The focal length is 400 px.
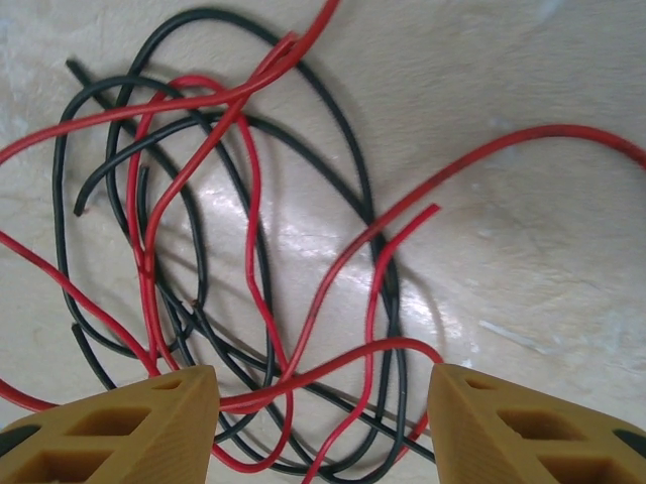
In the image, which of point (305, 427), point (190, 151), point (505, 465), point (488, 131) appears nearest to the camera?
point (505, 465)

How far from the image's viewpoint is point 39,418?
6.8 cm

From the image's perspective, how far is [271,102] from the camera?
0.403 ft

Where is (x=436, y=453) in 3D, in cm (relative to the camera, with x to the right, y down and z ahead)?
(2.6, 4.9, 9.0)

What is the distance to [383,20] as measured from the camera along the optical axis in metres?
0.107

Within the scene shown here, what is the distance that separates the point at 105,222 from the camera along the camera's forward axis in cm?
15.7

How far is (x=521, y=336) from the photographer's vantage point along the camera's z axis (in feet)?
0.436

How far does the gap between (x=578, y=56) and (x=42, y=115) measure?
0.173 m

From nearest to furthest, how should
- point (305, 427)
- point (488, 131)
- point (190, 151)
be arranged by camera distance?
point (488, 131), point (190, 151), point (305, 427)

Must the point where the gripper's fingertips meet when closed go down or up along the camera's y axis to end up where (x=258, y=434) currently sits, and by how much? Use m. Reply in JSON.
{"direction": "down", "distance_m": 0.056}

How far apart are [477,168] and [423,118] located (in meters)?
0.022

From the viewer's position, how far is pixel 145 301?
0.520 feet

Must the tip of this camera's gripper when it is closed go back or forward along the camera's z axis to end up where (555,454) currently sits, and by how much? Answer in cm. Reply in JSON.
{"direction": "back", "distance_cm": 3.5}

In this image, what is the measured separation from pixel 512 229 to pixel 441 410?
62 millimetres

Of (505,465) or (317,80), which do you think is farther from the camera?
(317,80)

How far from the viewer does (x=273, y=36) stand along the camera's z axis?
114 millimetres

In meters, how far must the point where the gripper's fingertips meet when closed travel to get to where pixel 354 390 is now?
0.072

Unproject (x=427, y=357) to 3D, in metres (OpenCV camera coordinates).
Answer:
(0.039, 0.043, 0.145)

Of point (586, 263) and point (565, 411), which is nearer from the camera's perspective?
point (565, 411)

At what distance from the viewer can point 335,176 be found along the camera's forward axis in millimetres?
125

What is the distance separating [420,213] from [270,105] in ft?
0.188

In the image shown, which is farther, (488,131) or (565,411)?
(488,131)

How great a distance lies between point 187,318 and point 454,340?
103 mm

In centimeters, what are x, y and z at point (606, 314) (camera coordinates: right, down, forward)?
(8.9, 2.3, 12.3)

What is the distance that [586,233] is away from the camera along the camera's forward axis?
0.115 metres

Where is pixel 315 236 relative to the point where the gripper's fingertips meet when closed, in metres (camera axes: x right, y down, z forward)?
(-0.002, -0.035, 0.043)

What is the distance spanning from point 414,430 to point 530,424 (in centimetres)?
9.6
